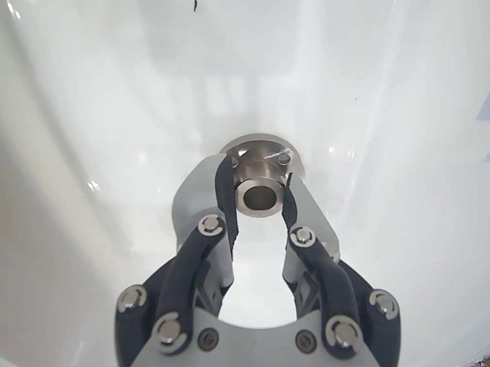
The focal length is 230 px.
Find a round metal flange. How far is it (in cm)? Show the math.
Location: (262, 159)
Edge pixels: (254, 134), (277, 211)
Apparent span = √((277 − 254)² + (211 − 134)²) = 80 px
Real span ≈ 4.6 cm
Distance from the camera = focal length × real span / apparent span = 230 × 4.6 / 80 = 13.2 cm
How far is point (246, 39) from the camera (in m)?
0.102
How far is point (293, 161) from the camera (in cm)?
13.6
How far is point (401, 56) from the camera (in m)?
0.109
